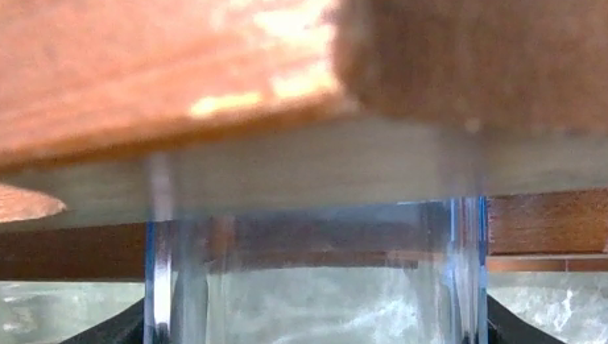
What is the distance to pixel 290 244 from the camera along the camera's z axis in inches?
3.87

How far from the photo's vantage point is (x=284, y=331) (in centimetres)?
9.7

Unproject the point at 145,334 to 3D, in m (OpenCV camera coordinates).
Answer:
(-0.029, 0.029, 0.104)

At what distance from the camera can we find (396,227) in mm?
98

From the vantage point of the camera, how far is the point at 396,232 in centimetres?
9.8

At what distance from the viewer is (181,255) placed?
102mm

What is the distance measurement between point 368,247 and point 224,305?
27mm

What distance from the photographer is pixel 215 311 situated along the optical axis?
0.098 meters

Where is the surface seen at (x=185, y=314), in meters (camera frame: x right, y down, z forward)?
(-0.020, 0.025, 0.099)

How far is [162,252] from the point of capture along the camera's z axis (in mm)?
103

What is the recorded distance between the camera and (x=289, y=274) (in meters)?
0.098

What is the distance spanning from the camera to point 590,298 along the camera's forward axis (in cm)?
24.2

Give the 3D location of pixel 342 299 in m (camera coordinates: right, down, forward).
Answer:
(0.007, 0.022, 0.097)
